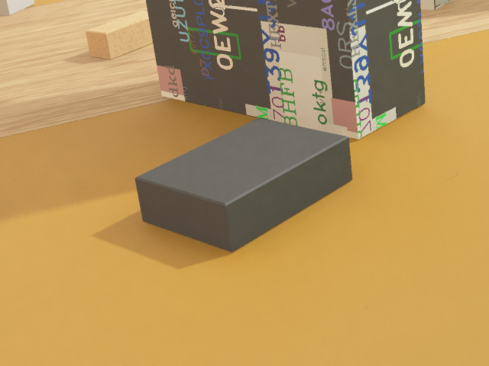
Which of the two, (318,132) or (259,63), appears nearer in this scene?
(318,132)

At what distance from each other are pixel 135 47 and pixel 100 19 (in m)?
0.130

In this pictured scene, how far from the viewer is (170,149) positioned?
20.66 inches

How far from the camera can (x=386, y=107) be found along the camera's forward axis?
513mm

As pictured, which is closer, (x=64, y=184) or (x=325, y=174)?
(x=325, y=174)

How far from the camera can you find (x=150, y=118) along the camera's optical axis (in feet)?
1.895

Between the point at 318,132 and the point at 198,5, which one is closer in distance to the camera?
the point at 318,132

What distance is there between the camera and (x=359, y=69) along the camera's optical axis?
0.490 m

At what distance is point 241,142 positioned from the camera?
455 mm

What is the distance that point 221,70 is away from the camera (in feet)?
1.839

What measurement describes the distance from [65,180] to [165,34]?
132 millimetres

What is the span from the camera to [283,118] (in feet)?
1.762

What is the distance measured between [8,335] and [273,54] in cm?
23.3

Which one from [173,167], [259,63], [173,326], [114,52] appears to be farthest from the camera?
[114,52]

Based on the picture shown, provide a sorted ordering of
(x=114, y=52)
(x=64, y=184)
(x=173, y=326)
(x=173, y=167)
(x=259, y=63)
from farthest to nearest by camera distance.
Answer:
1. (x=114, y=52)
2. (x=259, y=63)
3. (x=64, y=184)
4. (x=173, y=167)
5. (x=173, y=326)

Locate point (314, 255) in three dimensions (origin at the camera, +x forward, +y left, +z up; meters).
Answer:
(0.392, -0.029, -0.031)

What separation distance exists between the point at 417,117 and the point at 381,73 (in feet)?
0.123

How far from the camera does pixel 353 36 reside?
0.480 meters

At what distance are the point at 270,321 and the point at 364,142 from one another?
17.5 centimetres

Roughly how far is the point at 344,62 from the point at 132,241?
150 mm

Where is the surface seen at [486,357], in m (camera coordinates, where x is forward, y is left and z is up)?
(0.313, -0.081, -0.059)

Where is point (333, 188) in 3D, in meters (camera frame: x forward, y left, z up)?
(0.446, -0.043, -0.003)

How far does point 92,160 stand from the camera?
0.525 meters
